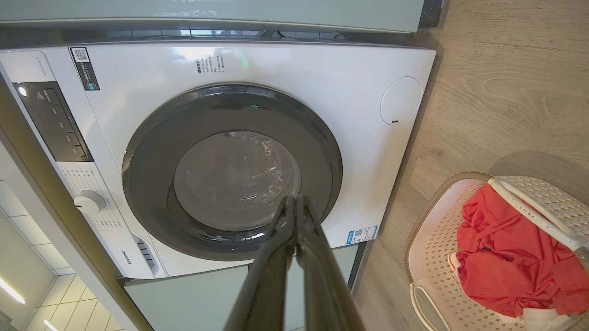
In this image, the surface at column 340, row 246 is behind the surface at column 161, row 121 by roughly 37 cm.
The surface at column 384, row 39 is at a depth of 48 cm.
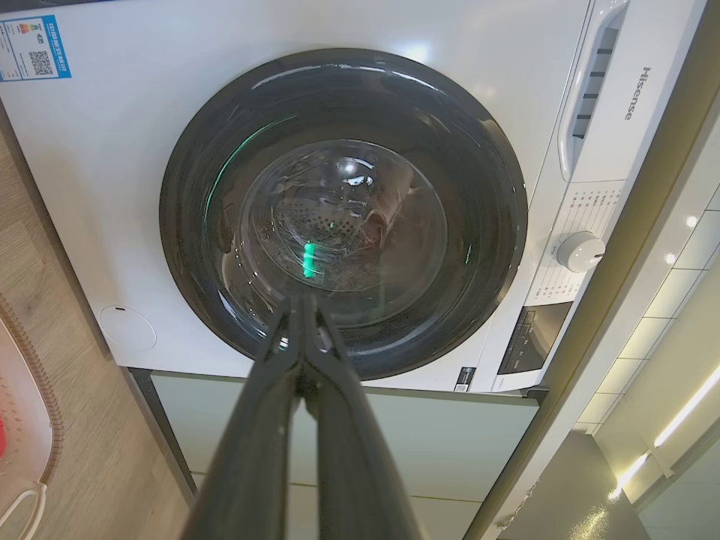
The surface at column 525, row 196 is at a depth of 43 cm.
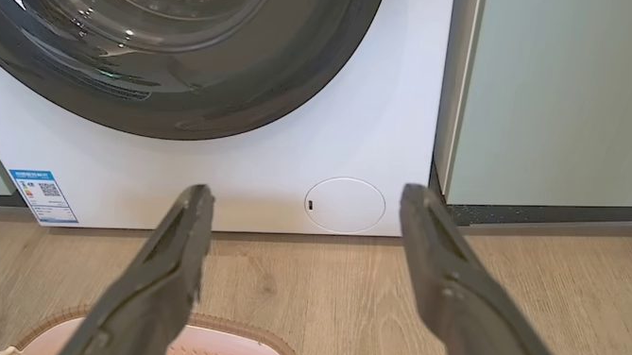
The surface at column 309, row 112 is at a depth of 56 cm.
